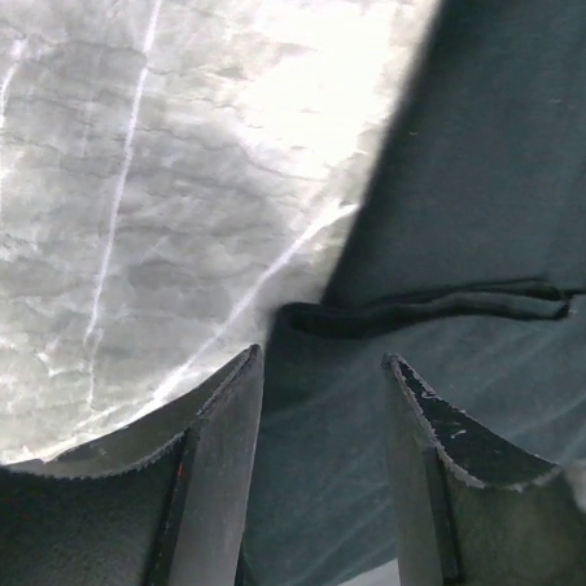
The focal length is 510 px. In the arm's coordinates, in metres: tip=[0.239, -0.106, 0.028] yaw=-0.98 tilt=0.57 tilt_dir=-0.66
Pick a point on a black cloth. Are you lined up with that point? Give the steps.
Black cloth: at (564, 186)
Going straight down, the gripper lands at: (294, 327)
Gap right in the picture ≈ 0.115 m
Gap up in the picture ≈ 0.020 m
Picture right, in the arm's axes = (cos(yaw), sin(yaw)) = (cos(-0.98), sin(-0.98)) = (0.557, -0.830)
Picture up, in the arm's axes = (-sin(yaw), cos(yaw)) = (0.830, 0.557)
Move = gap right × picture right + gap up × picture up = 0.115 × (0.557, -0.830) + 0.020 × (0.830, 0.557) = (0.081, -0.084) m
Goal = tip + move = (0.239, -0.106) + (0.081, -0.084) = (0.320, -0.190) m
Length of the move = √(0.081² + (-0.084)²) = 0.117 m
Lined up (within 0.02 m)? 0.117 ≥ 0.02, so no
